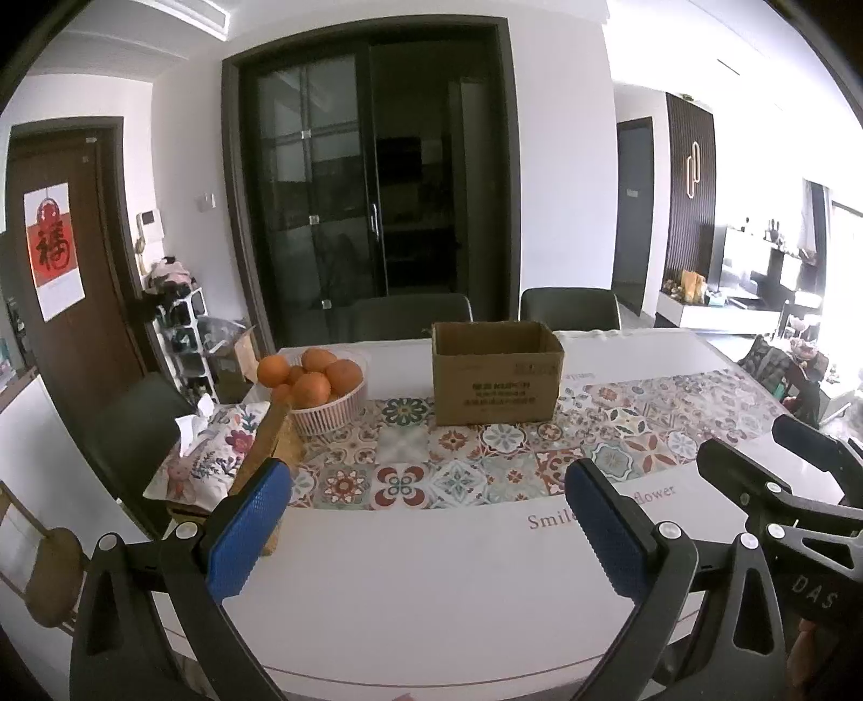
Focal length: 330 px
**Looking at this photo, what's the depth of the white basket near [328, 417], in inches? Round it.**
Roughly 24 in.

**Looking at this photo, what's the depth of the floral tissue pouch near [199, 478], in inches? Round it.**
Roughly 13 in.

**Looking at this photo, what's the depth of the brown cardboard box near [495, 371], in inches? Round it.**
Roughly 22 in.

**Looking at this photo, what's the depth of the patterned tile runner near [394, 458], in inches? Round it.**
Roughly 22 in.

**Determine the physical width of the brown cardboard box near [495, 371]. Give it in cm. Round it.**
Something like 23 cm.

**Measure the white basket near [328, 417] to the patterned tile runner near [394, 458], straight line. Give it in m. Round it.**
0.15 m or so.

